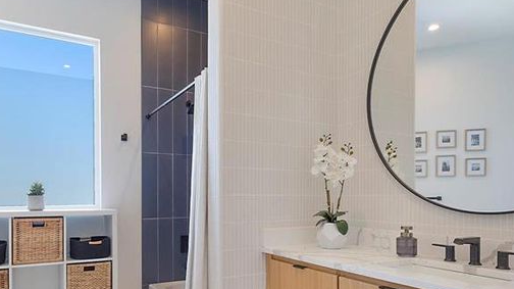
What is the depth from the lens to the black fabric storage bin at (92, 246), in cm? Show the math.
Edges: (68, 249), (111, 246)
Actual span across the view ≈ 30.5 cm
Apparent span = √((111 - 68)² + (249 - 246)²) = 43 px
Focal length ≈ 370 px
Depth = focal length · actual span / apparent span = 370 · 30.5 / 43 = 262.4 cm
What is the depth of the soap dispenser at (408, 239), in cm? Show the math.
Edges: (406, 225), (406, 257)
Actual span across the view ≈ 14.0 cm
Apparent span = 257 - 225 = 32 px
Depth = focal length · actual span / apparent span = 370 · 14.0 / 32 = 161.9 cm
